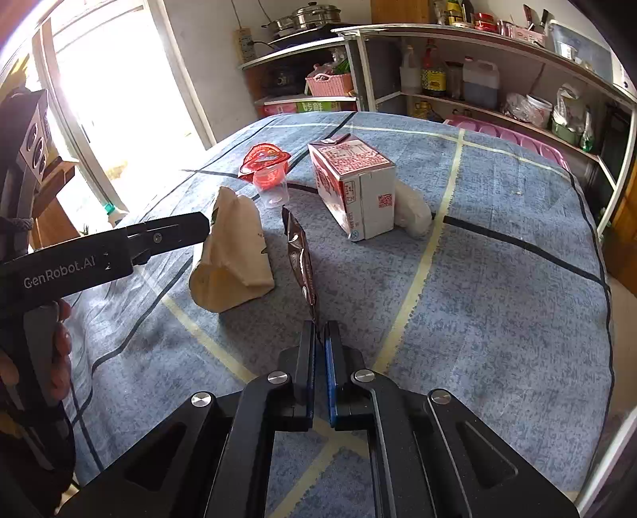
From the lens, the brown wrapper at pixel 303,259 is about 14.0 cm away.
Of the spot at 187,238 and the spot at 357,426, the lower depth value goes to the spot at 357,426.
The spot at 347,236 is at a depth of 17.0 cm.
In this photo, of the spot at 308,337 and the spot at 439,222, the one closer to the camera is the spot at 308,337.
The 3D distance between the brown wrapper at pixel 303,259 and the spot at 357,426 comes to 9.5 cm.
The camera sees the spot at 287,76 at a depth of 98.8 cm.
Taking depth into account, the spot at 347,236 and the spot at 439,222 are 6.9 cm apart.
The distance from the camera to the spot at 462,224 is 15.3 cm.
